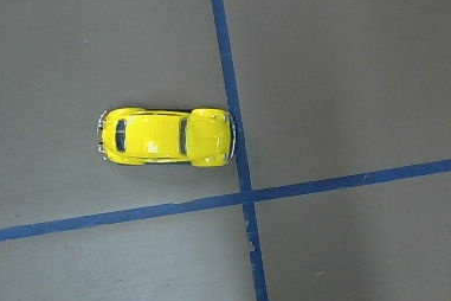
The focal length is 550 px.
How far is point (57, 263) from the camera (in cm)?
47.2
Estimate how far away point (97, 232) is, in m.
0.47
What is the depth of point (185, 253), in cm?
47.0
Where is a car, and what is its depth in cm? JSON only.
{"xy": [135, 135], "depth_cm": 43.0}
